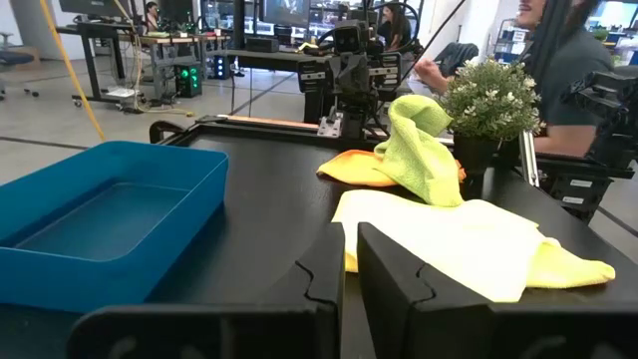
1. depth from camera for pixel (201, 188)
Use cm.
Estimated at 37.7 centimeters.
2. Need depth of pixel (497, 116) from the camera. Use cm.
About 54.2 centimeters from the camera.
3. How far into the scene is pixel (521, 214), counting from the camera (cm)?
The camera is 50.5 centimeters from pixel (521, 214).
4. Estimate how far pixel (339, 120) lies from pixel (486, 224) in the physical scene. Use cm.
Just about 43.4 centimeters.
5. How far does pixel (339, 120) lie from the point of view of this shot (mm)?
The depth is 767 millimeters.
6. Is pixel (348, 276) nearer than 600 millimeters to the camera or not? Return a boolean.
True
